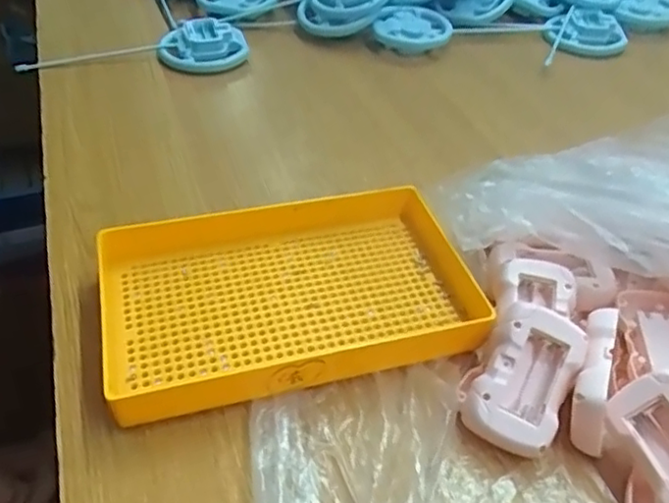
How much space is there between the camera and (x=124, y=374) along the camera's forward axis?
384mm

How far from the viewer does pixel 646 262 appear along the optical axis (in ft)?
1.376

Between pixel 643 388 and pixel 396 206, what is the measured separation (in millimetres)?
226

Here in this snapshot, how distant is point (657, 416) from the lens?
366mm

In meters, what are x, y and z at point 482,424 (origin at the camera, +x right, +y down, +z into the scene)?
(0.086, 0.100, 0.364)

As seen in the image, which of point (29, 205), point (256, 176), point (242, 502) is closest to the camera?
point (242, 502)

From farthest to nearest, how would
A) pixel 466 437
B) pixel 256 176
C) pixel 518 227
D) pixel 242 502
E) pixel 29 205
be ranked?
pixel 29 205
pixel 256 176
pixel 518 227
pixel 466 437
pixel 242 502

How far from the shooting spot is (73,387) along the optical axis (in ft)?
1.298

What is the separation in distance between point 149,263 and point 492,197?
0.254 meters

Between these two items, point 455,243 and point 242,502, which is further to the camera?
point 455,243

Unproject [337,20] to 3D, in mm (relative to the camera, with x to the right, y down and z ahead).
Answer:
(4, -289, 788)

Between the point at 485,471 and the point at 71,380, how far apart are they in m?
0.262

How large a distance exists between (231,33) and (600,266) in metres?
0.507

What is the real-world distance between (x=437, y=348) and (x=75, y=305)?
0.255m

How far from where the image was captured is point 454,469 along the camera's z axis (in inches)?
14.53

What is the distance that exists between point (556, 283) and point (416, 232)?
0.382ft

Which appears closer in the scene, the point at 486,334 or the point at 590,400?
the point at 590,400

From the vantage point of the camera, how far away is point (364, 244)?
0.495 meters

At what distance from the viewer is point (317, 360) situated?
0.381 metres

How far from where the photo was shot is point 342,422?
390mm

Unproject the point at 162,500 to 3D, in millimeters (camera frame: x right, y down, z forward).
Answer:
(-95, 137, 346)

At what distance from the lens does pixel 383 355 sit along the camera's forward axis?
0.399 metres

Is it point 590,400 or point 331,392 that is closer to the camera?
point 590,400
